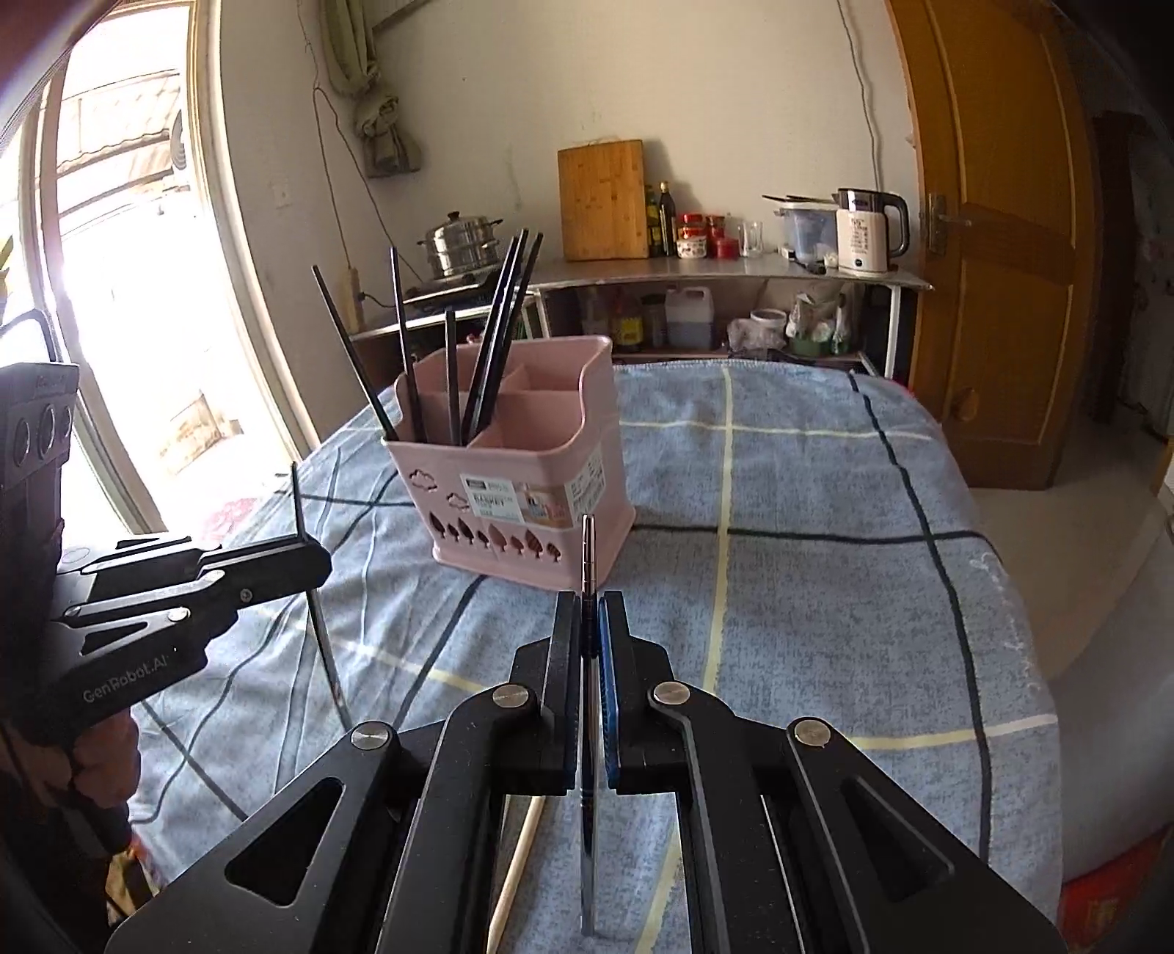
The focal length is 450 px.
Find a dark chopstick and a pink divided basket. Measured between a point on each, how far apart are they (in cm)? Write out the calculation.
Dark chopstick: at (373, 398), depth ≈ 28.2 cm
Pink divided basket: at (503, 505), depth ≈ 27.5 cm
Gap in the image plane ≈ 12.0 cm
Depth gap = 28.2 - 27.5 = 0.7 cm
Straight-line distance = √(gap in the image plane² + depth gap²) = √(12.0² + 0.7²) = 12.0 cm
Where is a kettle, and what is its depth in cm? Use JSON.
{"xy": [862, 223], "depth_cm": 81.7}
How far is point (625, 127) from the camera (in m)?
1.171
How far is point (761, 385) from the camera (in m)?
0.491
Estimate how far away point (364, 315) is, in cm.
142.5
